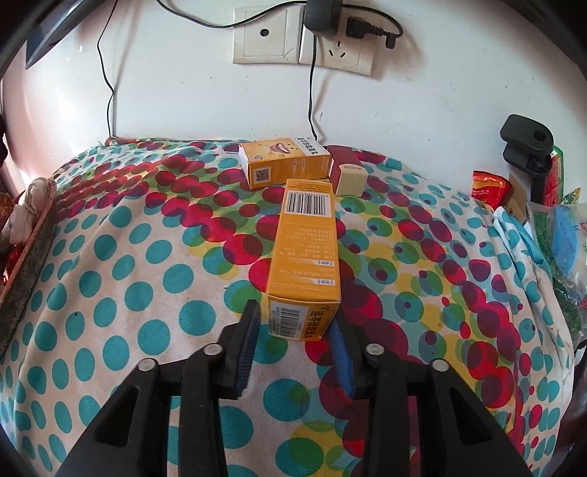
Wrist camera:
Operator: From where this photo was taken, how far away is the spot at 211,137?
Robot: 298 millimetres.
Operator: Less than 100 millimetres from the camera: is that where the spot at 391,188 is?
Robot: No.
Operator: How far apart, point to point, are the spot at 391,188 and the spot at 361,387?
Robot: 229 millimetres.
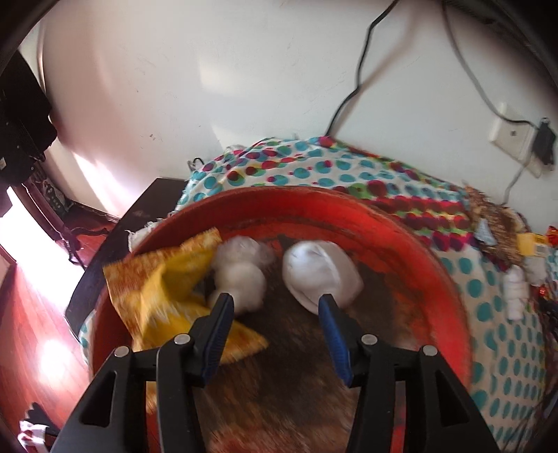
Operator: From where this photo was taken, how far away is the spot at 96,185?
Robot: 789 millimetres.
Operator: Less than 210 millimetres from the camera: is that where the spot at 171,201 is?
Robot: No.
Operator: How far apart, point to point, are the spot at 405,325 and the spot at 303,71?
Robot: 363 millimetres.
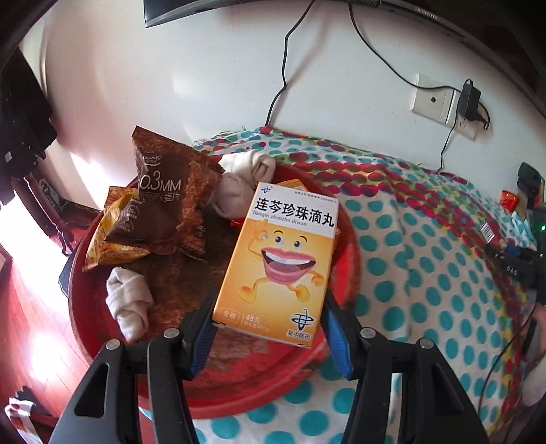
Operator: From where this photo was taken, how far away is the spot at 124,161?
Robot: 639 millimetres.
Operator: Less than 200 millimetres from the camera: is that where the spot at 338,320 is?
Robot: Yes.
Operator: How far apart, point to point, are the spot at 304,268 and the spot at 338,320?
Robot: 31 millimetres.
